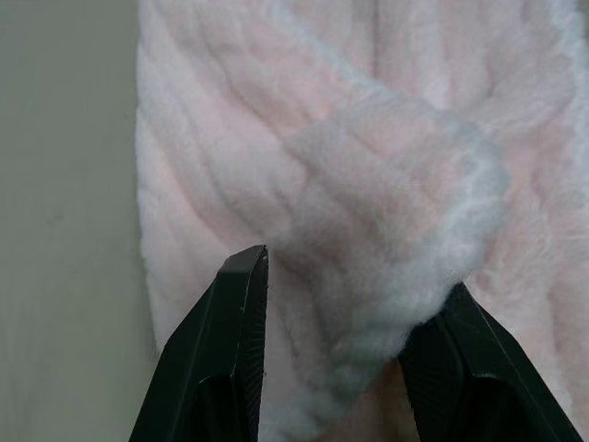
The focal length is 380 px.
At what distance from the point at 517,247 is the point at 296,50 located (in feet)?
0.269

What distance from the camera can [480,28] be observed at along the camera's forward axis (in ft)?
0.363

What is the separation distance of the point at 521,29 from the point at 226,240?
0.333ft

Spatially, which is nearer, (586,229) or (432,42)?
(586,229)

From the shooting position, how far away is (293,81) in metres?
0.111

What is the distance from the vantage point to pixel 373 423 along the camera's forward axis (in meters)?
0.077

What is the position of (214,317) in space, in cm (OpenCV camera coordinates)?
(-1.5, 1.8, 7.1)

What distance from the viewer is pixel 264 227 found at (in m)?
0.104

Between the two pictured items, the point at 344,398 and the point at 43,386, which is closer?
the point at 344,398

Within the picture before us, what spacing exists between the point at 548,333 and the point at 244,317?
0.068 metres

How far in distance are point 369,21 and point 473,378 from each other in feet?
0.345

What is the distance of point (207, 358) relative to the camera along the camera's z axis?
0.209ft

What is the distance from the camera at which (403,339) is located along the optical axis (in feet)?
0.233

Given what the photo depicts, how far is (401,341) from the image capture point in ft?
0.234

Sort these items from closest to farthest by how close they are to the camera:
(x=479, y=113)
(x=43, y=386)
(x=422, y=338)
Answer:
(x=422, y=338), (x=479, y=113), (x=43, y=386)

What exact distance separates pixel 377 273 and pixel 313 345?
0.027 meters

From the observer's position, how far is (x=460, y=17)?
4.46 inches

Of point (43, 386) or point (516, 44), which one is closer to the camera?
point (516, 44)

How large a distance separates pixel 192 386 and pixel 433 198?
0.056 metres

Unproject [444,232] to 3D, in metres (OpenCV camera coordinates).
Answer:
(0.028, 0.002, 0.072)

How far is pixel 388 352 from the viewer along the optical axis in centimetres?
7.3

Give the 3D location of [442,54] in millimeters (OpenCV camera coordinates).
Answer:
(43, -48, 109)

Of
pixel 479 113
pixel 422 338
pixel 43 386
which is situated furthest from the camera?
pixel 43 386
